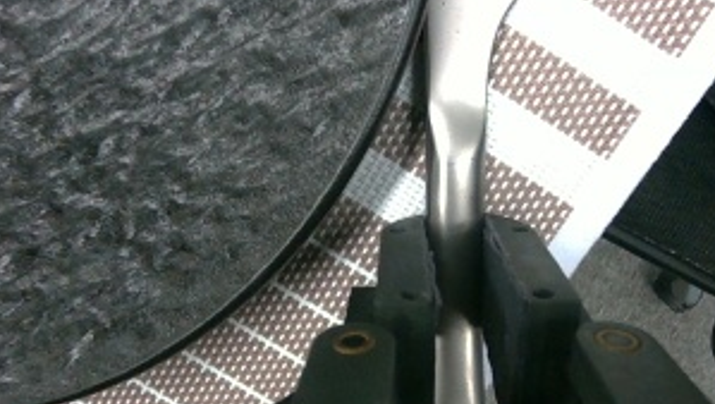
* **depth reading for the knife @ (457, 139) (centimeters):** 8.7
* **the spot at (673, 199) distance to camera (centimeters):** 24.2
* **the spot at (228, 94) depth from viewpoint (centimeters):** 9.4
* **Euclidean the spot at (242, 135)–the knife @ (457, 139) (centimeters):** 3.7
